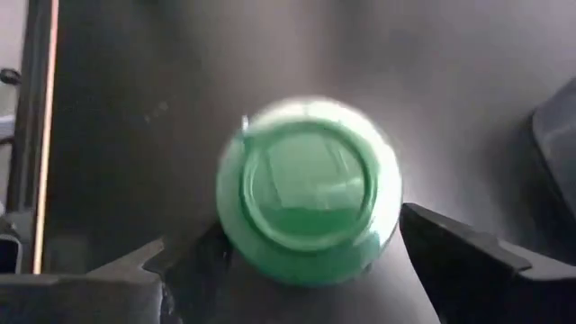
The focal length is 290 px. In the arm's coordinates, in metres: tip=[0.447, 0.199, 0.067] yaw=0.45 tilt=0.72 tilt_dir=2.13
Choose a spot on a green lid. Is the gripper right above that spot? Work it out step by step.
Green lid: pixel (309, 190)
Spot straight below the gripper: (319, 214)
Offset right in the image: about -0.002 m
Offset up in the image: about -0.001 m
Image right, in the arm's axes = (cos(yaw), sin(yaw)) = (cos(0.45), sin(0.45)) = (0.900, 0.435)
Image up, in the arm's axes = (-sin(yaw), cos(yaw)) = (-0.435, 0.900)
Move = offset right * image right + offset up * image up = -0.002 * (0.900, 0.435) + (-0.001) * (-0.435, 0.900) = (-0.001, -0.002) m
Target = tip + move = (0.447, 0.199) + (-0.001, -0.002) = (0.446, 0.197) m
Length of the move = sqrt((-0.001)^2 + (-0.002)^2) = 0.002 m
Lined up (within 0.02 m)? 0.002 < 0.02, so yes
